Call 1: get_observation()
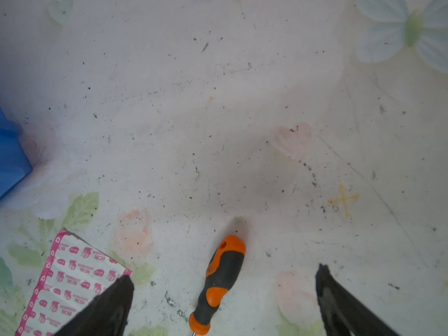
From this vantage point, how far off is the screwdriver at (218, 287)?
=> 15.1 cm
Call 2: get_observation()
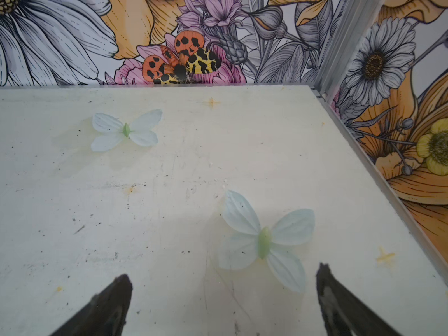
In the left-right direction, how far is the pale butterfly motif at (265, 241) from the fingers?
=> right by 4.3 cm
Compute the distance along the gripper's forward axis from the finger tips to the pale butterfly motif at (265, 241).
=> 8.2 cm
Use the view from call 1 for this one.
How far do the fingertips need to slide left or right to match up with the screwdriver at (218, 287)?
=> left by 0.3 cm
